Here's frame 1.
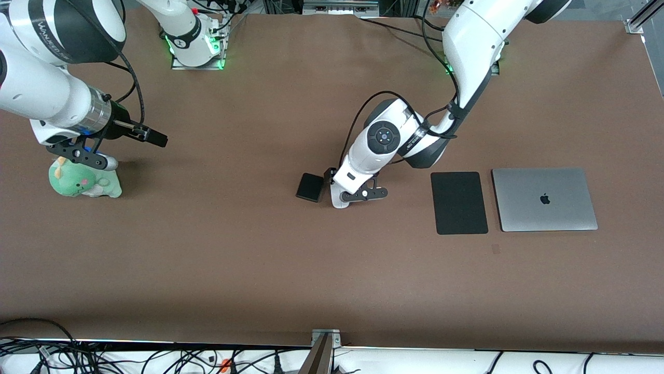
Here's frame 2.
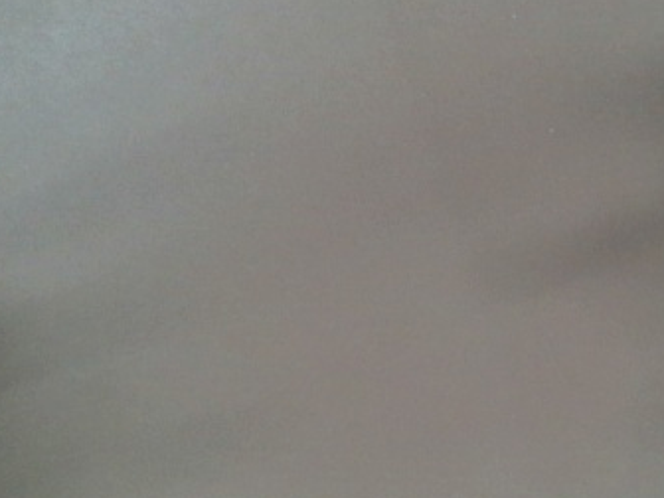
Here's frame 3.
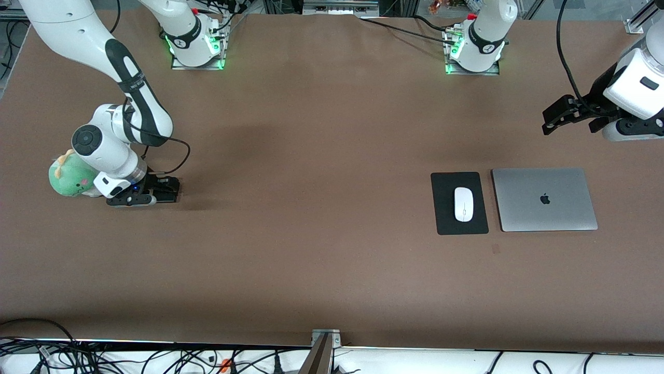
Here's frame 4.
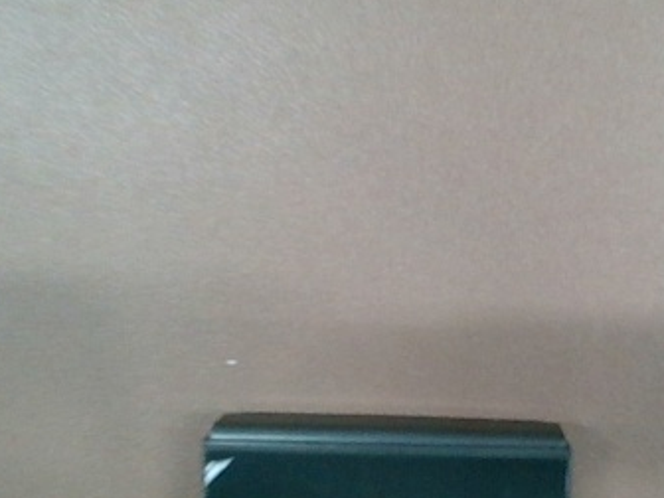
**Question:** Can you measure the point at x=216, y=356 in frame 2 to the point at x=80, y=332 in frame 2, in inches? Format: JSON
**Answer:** {"answer_in": 3.5}

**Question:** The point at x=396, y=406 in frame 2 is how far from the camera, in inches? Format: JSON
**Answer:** {"answer_in": 20.3}

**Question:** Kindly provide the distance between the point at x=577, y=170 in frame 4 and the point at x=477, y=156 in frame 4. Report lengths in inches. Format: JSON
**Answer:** {"answer_in": 0.8}

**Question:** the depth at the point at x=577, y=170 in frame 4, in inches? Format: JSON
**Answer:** {"answer_in": 6.1}

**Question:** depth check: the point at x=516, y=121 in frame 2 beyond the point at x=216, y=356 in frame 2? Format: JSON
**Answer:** {"answer": false}

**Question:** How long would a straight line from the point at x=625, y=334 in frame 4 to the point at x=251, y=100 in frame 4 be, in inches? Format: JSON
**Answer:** {"answer_in": 3.7}

